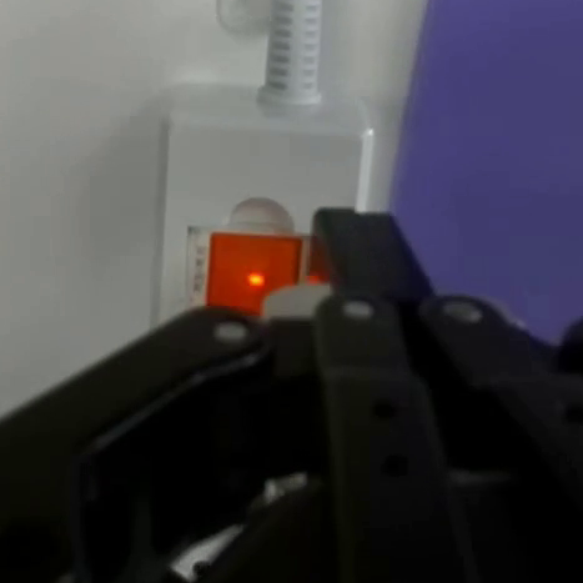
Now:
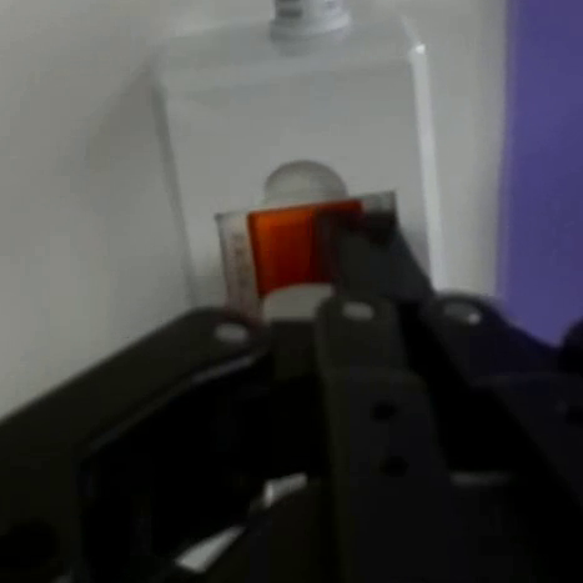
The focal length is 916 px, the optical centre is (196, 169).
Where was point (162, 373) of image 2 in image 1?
on the gripper
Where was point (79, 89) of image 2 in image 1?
[87, 112]
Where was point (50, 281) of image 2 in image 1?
[26, 267]
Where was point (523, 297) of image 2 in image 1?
hidden
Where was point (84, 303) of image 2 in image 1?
[50, 292]
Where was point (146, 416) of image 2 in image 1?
on the gripper
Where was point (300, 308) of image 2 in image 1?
on the gripper
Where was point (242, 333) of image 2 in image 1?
on the gripper
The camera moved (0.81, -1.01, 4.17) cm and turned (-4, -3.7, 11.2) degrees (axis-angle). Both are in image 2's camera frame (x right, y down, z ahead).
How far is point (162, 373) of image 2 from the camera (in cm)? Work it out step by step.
Same point in image 1: it moves with the camera, so can't triangulate
Estimated depth ≈ 11.1 cm
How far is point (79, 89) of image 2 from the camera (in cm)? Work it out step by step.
Same point in image 1: (87, 112)
Lens distortion: small
Without the rotation = (87, 112) rotated by (4, 3.7, -11.2) degrees = (131, 65)
Shift in x = 131 - 79 = 52 px
Pixels from centre = 131 - 196 = -65 px
Depth = (focal length · move right - pixels from centre · move ahead) / shift = (916 · 0.81 - (-65) · 4.17) / 52 = (741.96 - (-271.05)) / 52 = 1013.01 / 52 = 19.5 cm
